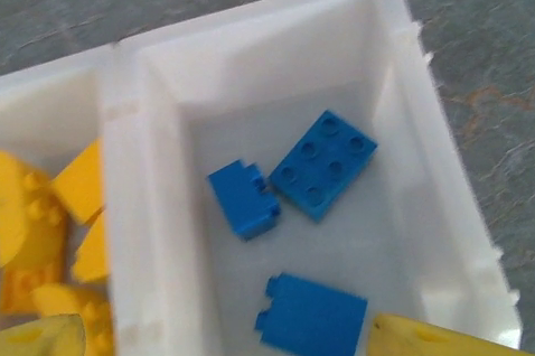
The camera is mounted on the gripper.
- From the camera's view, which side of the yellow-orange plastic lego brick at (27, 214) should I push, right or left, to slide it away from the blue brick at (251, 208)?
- right
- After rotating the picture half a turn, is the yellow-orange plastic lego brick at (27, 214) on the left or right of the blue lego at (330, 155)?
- right
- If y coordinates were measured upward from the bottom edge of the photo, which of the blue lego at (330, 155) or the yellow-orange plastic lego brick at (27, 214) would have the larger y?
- the blue lego
